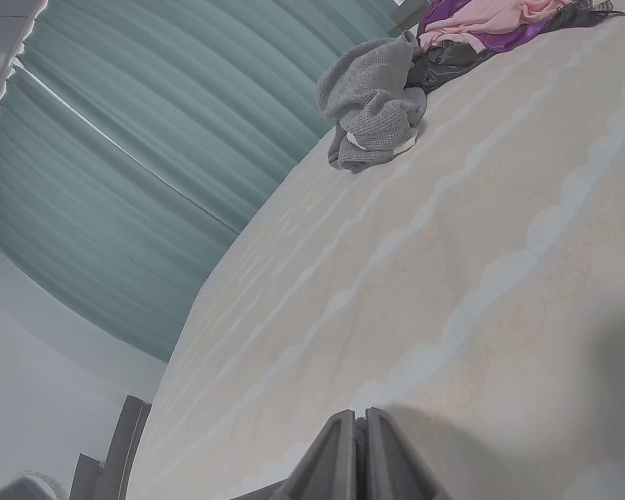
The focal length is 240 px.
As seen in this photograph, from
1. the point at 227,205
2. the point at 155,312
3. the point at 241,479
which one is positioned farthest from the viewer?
the point at 155,312

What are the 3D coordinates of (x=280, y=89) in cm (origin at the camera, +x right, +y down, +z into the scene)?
(-20.1, -90.2, 127.4)

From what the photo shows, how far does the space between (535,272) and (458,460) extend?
7.5cm

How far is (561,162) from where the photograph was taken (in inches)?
3.21

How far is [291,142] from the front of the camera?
140.7 cm

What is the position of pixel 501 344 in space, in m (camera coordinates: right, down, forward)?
(0.066, 0.032, 0.064)

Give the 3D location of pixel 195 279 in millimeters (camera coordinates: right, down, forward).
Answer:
(-909, 201, 1812)

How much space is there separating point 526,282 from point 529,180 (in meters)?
0.06

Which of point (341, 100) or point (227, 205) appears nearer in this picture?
point (341, 100)

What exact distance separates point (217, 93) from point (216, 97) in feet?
0.06

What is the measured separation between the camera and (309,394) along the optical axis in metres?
0.13

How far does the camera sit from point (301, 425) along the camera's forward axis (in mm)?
116

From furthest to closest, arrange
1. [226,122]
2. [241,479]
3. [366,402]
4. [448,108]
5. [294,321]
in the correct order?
[226,122] > [448,108] > [294,321] > [241,479] > [366,402]

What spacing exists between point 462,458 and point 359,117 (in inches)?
11.02

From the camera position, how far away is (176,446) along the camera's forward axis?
26.9 centimetres

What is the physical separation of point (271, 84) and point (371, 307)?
59.25 inches

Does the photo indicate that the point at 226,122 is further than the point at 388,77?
Yes

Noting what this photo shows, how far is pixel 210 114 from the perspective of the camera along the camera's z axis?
51.22 inches

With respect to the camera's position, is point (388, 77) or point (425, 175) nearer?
point (425, 175)

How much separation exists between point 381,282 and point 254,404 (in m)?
0.14

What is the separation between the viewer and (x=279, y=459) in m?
0.11

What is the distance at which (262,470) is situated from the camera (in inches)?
4.53

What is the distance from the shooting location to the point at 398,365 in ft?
0.31
